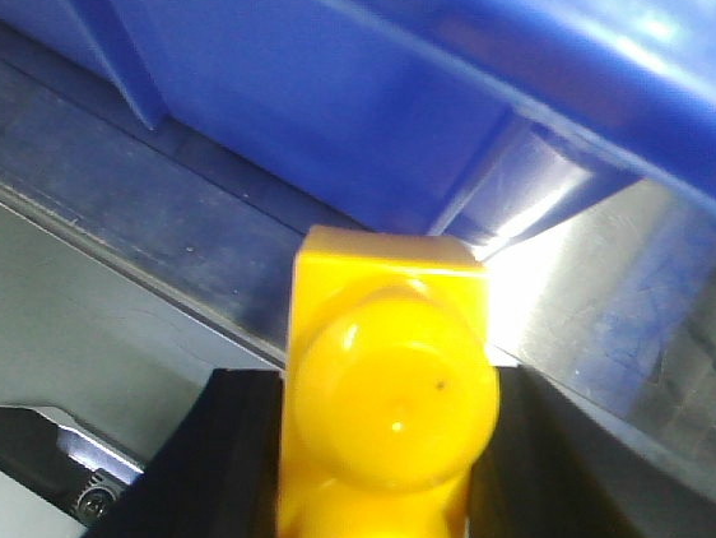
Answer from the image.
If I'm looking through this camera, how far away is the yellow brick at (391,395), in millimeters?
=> Approximately 81 mm
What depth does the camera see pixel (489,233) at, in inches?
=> Approximately 6 in
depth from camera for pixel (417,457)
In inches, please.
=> Approximately 3 in
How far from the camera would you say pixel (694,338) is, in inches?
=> Approximately 9 in
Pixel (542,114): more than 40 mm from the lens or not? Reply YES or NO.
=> YES
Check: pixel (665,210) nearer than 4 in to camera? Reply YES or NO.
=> NO
